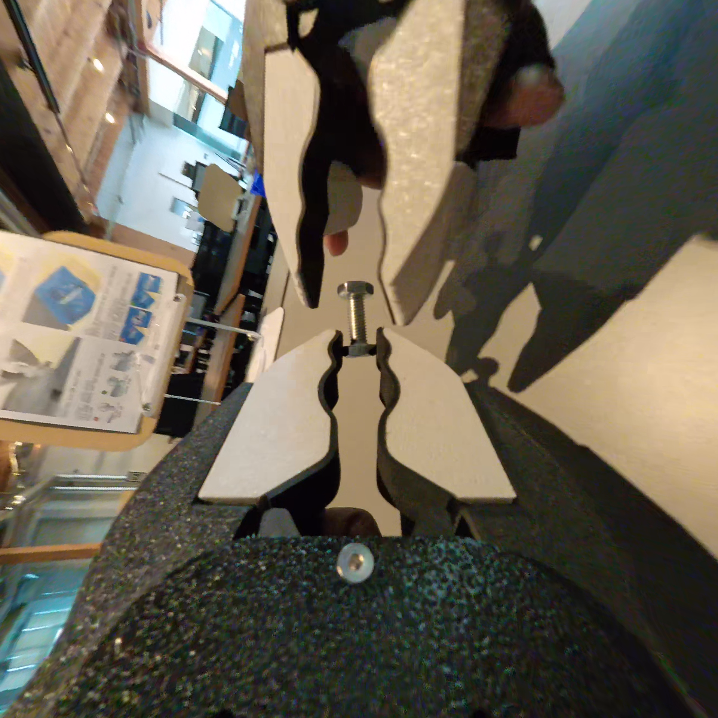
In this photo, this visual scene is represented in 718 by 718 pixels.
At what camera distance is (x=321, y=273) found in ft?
0.450

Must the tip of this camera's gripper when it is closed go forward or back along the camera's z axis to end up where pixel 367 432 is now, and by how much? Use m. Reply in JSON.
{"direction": "forward", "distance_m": 0.092}

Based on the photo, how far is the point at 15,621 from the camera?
4706mm

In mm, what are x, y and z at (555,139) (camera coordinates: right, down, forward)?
(103, -115, 157)

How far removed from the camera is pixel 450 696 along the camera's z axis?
38mm

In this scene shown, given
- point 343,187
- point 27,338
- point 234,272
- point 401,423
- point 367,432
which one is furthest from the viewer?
point 234,272

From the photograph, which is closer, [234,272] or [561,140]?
[561,140]

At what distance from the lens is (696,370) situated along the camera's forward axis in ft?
0.313

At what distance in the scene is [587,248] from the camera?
132 mm

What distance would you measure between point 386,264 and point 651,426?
104mm

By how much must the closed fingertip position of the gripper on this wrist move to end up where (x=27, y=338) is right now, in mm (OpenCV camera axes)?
(-513, -22, 323)

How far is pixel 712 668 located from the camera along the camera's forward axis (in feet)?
0.262

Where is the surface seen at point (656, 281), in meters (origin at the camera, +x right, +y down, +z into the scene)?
(0.108, -0.028, 0.109)

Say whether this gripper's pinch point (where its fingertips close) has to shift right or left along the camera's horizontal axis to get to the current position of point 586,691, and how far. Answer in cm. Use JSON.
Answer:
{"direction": "right", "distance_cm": 2.9}

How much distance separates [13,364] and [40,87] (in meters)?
6.272

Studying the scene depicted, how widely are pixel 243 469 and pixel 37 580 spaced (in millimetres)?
8038

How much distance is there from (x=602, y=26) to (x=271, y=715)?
0.893 feet

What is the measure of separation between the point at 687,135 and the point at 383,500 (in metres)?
0.225

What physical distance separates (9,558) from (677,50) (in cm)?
768.4

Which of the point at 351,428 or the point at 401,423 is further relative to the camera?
the point at 351,428

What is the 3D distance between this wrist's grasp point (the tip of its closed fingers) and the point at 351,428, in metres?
0.132

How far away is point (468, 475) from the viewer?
6.9 cm

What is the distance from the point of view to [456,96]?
8.0cm

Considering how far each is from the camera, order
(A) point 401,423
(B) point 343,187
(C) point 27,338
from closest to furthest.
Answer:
1. (A) point 401,423
2. (B) point 343,187
3. (C) point 27,338

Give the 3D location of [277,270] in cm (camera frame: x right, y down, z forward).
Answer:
(-17.5, -18.9, 64.6)

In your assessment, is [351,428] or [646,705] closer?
[646,705]

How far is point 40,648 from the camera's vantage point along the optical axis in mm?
4684
